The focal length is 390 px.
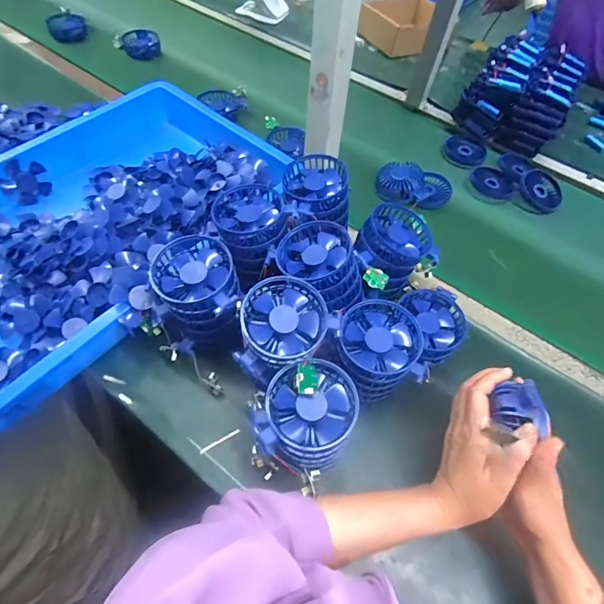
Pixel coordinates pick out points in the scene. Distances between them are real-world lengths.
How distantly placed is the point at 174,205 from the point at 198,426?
31.4cm

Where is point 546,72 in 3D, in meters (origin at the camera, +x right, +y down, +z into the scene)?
(0.513, -0.482, 0.823)

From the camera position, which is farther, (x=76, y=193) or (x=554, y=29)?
(x=554, y=29)

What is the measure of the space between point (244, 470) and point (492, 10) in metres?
1.27

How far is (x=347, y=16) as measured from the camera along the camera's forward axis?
42.3cm

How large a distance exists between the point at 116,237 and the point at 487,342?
1.786 feet

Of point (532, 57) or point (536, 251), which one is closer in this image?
point (536, 251)

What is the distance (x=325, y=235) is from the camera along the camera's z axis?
478 mm

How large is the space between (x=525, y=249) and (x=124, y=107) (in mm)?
758

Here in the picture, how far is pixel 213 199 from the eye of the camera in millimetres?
570

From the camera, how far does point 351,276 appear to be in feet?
1.52

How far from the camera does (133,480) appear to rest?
3.089 feet

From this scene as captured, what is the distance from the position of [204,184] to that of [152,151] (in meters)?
0.22

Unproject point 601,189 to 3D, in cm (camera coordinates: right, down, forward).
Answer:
(57.6, -21.8, 75.8)

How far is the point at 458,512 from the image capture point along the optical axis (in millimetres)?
363

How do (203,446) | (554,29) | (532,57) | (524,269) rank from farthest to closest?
(554,29) → (532,57) → (524,269) → (203,446)

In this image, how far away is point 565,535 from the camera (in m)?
0.35

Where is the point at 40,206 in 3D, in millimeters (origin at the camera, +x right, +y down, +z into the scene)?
(-430, -157, 633)

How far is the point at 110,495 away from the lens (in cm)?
78.5

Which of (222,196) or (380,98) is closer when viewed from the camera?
(222,196)

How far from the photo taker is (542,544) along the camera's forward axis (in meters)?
0.35

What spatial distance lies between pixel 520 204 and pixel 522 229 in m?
0.05

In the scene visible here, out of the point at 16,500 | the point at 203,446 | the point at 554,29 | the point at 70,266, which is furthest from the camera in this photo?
the point at 554,29
